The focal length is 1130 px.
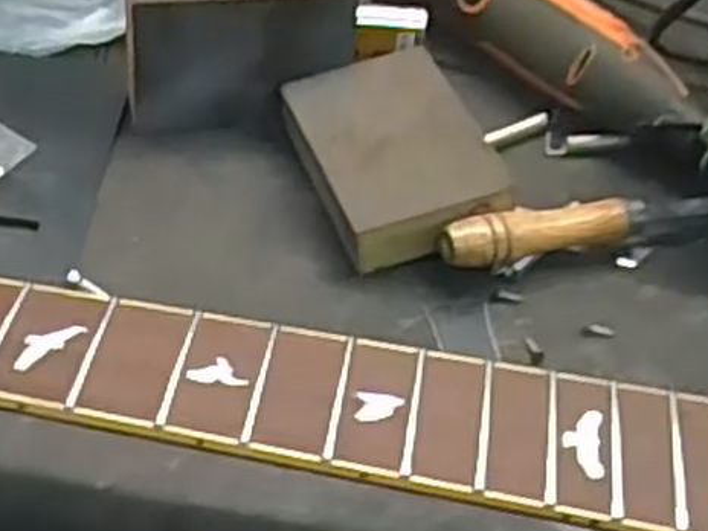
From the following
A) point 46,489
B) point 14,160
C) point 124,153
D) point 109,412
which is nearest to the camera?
point 109,412

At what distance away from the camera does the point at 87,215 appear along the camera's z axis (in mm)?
476

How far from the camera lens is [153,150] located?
516 mm

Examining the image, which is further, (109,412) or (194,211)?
(194,211)

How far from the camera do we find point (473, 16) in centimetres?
55.7

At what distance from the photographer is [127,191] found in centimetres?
49.1

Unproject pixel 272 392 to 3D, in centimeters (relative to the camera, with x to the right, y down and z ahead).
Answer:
(-2.4, 3.8, 33.6)

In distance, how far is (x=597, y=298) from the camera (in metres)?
0.47

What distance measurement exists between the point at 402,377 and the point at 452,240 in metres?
0.12

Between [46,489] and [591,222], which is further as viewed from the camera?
[591,222]

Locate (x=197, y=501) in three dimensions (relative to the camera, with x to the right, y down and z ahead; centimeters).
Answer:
(-5.3, 7.9, 38.0)

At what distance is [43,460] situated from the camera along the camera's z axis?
38.6 cm

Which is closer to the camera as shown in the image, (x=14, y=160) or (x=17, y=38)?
(x=14, y=160)

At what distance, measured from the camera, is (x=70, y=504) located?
37.6 centimetres

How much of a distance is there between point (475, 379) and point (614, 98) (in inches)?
8.76

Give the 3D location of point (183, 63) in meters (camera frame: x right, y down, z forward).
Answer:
(-0.074, -0.088, 0.492)

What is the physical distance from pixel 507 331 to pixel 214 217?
0.14 meters

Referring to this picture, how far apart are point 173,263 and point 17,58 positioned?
0.15m

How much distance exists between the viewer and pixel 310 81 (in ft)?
1.68

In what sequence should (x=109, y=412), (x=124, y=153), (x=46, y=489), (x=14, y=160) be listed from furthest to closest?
(x=124, y=153) → (x=14, y=160) → (x=46, y=489) → (x=109, y=412)

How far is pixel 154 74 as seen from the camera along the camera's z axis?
19.35 inches

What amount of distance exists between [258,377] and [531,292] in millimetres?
164

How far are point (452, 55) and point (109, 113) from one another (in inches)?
7.04
